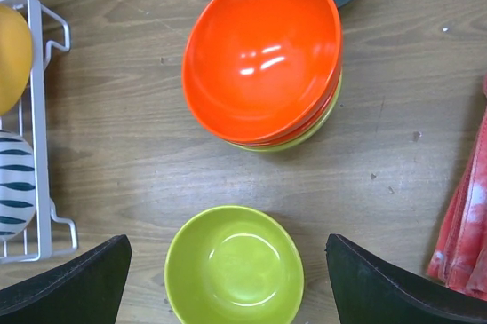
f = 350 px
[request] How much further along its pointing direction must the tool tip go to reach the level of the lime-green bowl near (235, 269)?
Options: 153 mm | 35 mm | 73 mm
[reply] 73 mm
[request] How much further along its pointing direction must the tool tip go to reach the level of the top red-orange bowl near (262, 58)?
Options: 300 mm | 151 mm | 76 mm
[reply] 151 mm
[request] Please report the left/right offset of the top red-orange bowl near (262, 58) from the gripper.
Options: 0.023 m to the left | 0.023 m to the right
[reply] 0.023 m to the right
